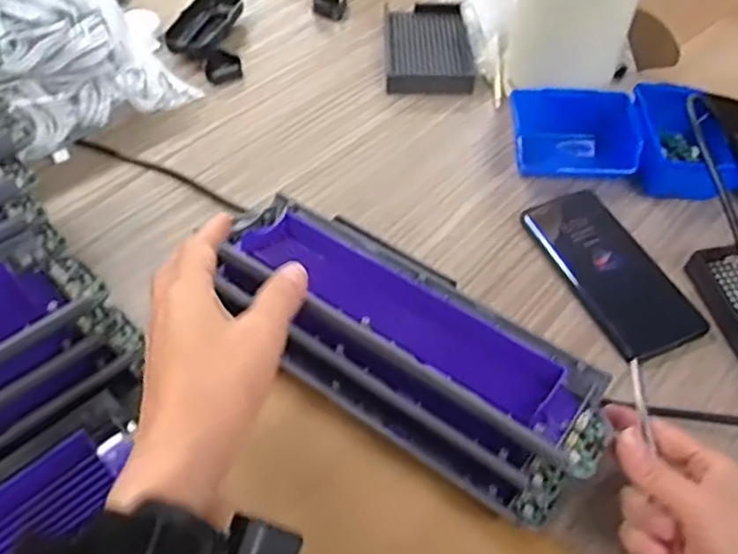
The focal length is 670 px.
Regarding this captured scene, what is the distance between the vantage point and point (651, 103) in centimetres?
63.7

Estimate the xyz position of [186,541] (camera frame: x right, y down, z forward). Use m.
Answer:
(-0.067, 0.097, 0.248)

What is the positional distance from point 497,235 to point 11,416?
383 millimetres

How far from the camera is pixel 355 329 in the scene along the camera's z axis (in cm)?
40.0

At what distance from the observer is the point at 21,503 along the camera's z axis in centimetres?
37.9

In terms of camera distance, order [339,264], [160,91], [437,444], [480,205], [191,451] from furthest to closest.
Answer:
1. [160,91]
2. [480,205]
3. [339,264]
4. [437,444]
5. [191,451]

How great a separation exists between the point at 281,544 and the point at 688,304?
1.233 feet

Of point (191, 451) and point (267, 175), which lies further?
point (267, 175)

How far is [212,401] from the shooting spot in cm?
26.8

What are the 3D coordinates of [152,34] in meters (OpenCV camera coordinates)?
(-0.233, -0.260, 0.730)

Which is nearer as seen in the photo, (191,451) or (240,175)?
(191,451)

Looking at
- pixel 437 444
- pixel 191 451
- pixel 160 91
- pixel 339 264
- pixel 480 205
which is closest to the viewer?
pixel 191 451

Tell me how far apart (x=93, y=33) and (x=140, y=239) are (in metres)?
0.191

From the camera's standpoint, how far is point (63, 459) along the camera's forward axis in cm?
38.8

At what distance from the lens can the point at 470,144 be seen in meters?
0.652

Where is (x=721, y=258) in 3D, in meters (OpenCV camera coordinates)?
(0.281, -0.014, 0.536)

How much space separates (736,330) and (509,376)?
20.5 cm

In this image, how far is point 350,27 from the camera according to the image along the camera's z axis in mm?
776

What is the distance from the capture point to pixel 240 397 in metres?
0.271

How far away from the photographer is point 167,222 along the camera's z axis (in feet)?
1.873

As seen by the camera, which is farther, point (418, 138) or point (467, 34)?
point (467, 34)

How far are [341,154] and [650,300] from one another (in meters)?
0.298

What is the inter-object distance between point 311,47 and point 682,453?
22.19 inches
